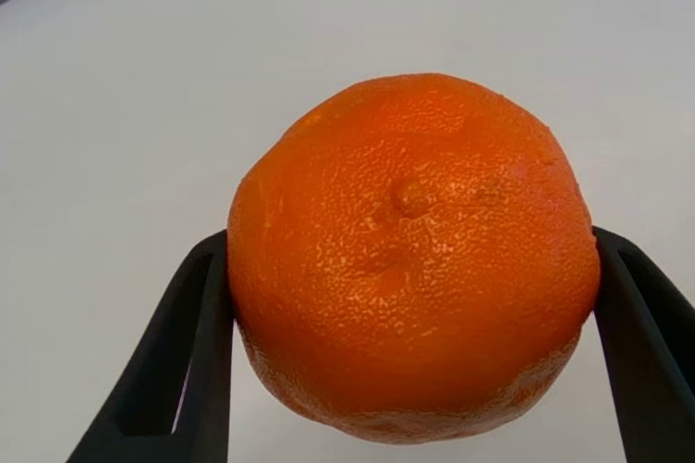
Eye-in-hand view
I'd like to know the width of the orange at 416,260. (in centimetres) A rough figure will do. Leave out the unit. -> 6
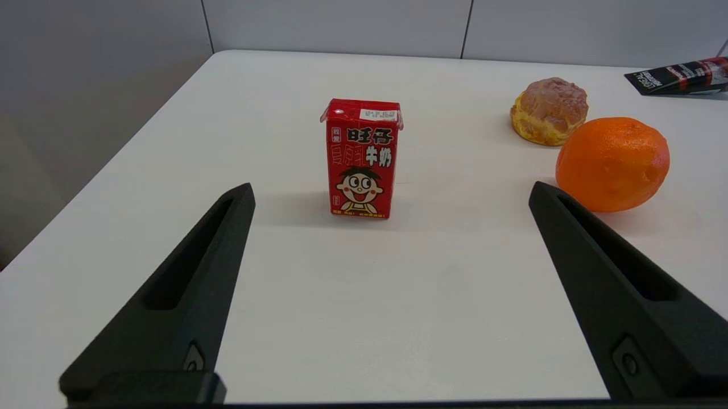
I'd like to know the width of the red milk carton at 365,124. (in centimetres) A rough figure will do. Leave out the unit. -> 5
